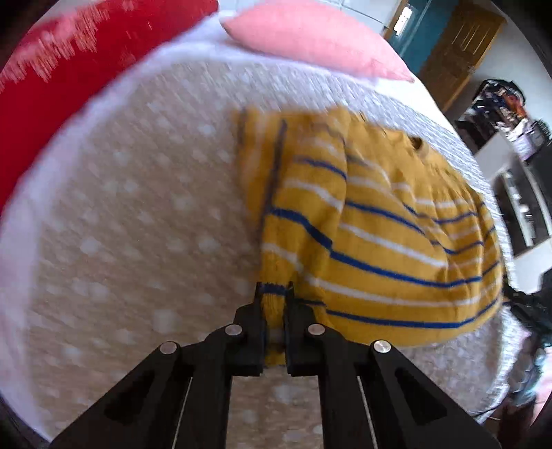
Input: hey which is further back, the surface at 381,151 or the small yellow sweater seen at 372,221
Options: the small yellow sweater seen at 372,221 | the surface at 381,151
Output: the surface at 381,151
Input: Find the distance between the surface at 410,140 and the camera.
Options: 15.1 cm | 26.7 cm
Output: 26.7 cm
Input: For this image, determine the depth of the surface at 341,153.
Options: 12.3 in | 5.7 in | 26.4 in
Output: 5.7 in
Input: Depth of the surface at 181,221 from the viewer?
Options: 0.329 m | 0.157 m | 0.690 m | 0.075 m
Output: 0.157 m
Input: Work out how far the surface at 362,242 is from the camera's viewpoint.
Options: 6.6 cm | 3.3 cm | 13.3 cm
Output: 13.3 cm
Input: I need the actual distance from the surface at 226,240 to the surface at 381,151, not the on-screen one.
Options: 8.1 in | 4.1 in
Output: 8.1 in
